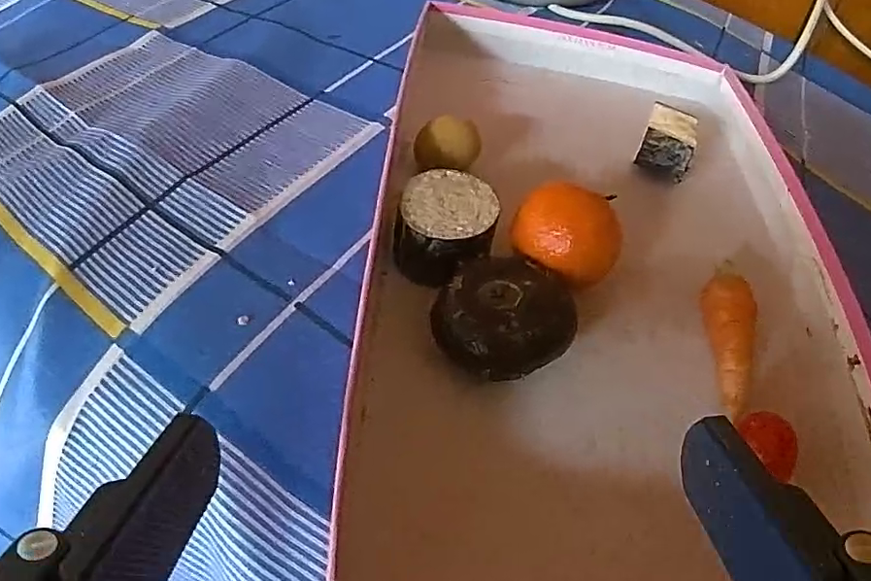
(1) Taking image rows numbered from the bottom, is the row of the dark cylinder seen at x=445, y=226 minus the row of the carrot seen at x=729, y=324 negative or positive?
A: negative B: positive
Solution: B: positive
(2) After exchanging the two side halves of this picture, would the left half contain the part of the tray seen at x=793, y=294?
A: yes B: no
Solution: A: yes
(3) If the photo is rotated 180 degrees, on which side of the carrot seen at x=729, y=324 does the dark round fruit seen at x=503, y=314 appear, left or right?
A: right B: left
Solution: A: right
(4) If crop_x is updated from the carrot seen at x=729, y=324's center x to the dark round fruit seen at x=503, y=314's center x, does the crop move toward the right or left?
A: right B: left
Solution: B: left
